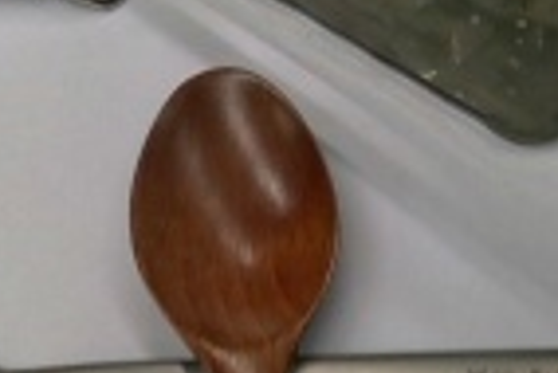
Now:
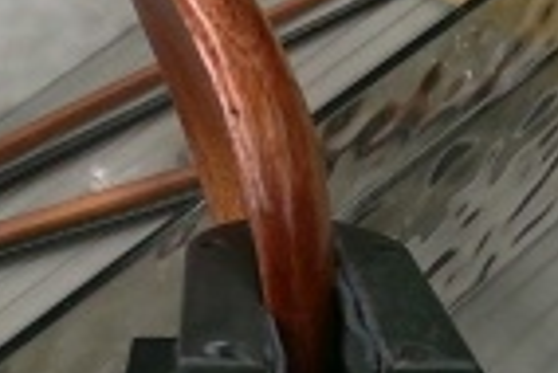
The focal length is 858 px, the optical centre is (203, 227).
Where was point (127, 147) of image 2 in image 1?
out of view
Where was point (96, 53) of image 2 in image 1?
out of view
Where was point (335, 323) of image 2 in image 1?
on the gripper
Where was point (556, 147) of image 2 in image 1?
out of view
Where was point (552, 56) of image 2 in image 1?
out of view
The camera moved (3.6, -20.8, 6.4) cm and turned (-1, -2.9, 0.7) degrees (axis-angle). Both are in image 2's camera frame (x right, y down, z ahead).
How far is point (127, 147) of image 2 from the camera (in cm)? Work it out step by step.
In image 1: out of view, so can't triangulate
Depth by eye ≈ 30.0 cm
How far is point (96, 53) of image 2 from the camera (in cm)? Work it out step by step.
In image 1: out of view, so can't triangulate
Depth by eye ≈ 33.8 cm
